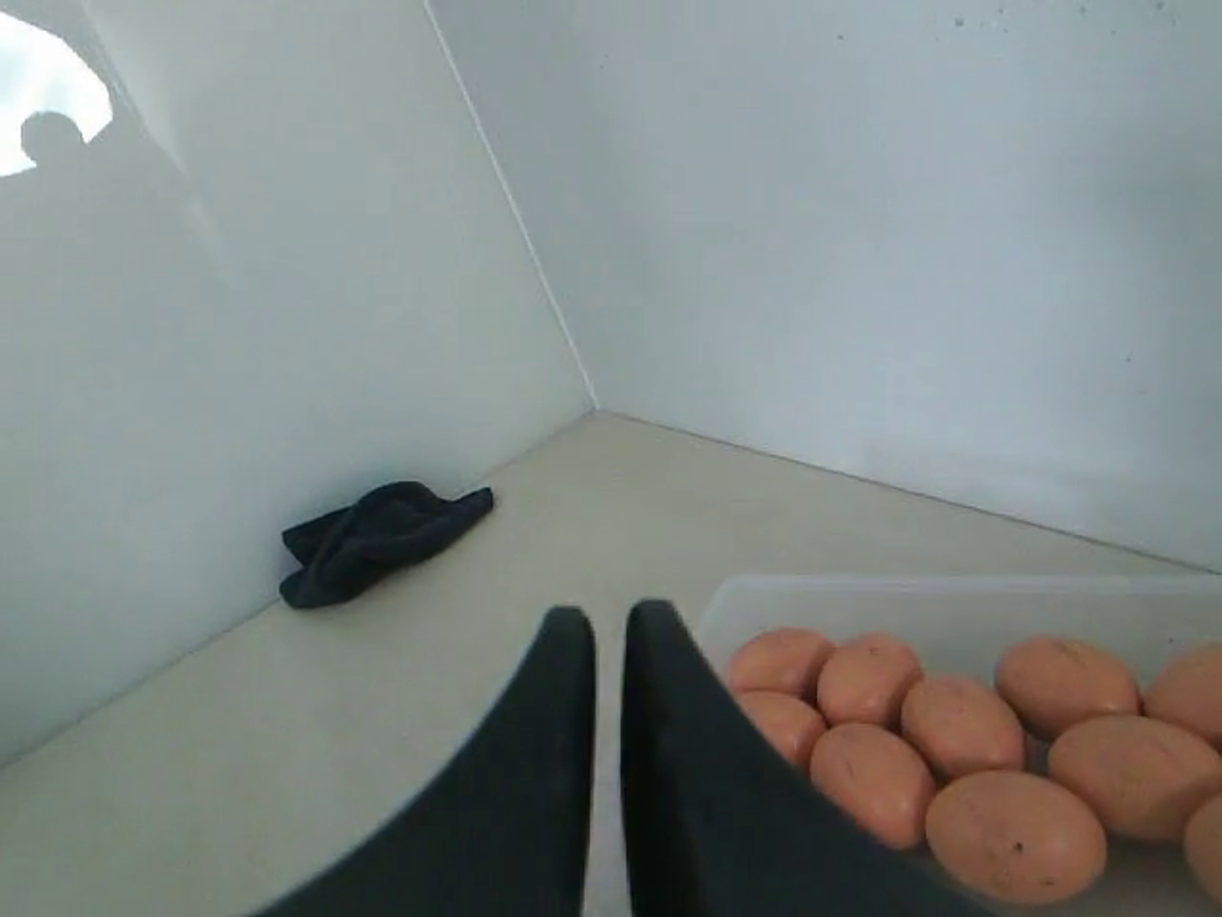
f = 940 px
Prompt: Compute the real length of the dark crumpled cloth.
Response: 21.2 centimetres.

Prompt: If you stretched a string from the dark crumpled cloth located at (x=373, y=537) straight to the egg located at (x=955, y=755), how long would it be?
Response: 60.5 centimetres.

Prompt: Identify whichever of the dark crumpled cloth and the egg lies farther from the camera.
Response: The dark crumpled cloth.

